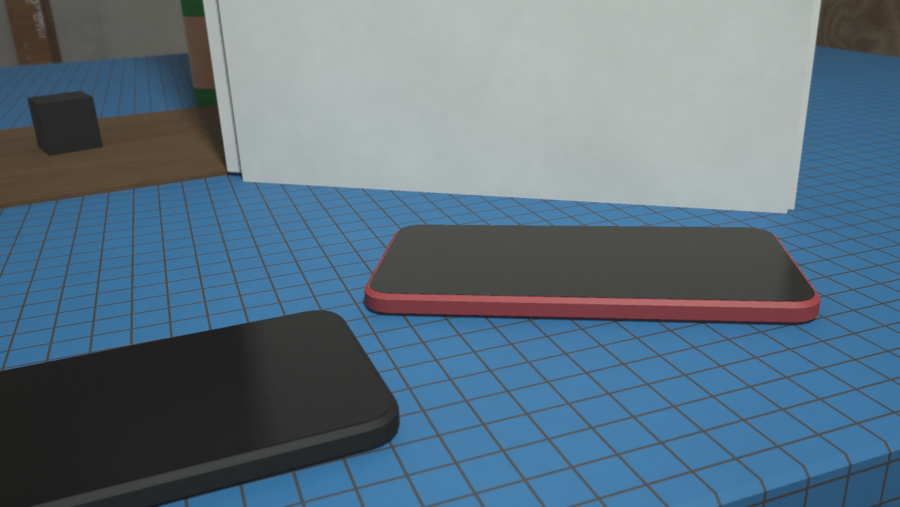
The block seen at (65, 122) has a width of 4 cm.
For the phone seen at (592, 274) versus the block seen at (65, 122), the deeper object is the block.
